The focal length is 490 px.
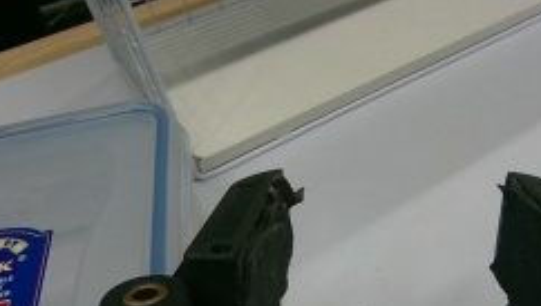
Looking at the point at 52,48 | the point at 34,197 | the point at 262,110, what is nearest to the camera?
the point at 34,197

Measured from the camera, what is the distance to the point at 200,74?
0.339m

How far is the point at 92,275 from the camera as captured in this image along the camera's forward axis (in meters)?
0.160

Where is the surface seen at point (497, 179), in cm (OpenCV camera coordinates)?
(11.9, 1.4, 23.9)

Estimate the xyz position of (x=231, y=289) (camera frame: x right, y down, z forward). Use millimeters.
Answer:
(-6, 22, 78)

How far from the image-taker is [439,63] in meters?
0.319

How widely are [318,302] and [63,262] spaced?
0.101m

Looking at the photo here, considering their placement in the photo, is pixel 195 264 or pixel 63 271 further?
pixel 63 271

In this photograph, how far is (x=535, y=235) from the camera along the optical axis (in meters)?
0.083

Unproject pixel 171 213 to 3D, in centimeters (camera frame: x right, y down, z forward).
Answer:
(-3.4, 2.2, 17.9)

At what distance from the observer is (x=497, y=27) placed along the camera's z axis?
33.1cm

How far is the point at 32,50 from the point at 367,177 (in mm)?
351

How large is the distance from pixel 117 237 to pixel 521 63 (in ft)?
0.904

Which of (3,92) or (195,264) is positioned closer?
(195,264)

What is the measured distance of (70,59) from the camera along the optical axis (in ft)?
1.349

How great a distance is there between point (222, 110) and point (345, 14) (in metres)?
0.132

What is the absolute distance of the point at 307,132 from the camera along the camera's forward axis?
29.5 centimetres

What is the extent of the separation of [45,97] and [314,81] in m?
0.194

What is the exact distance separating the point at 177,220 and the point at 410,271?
10.4cm

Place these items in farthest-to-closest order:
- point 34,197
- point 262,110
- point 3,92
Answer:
point 3,92
point 262,110
point 34,197

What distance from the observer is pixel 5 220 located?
184 mm

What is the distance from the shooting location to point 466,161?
0.253 m

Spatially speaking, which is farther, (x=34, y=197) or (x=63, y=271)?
(x=34, y=197)
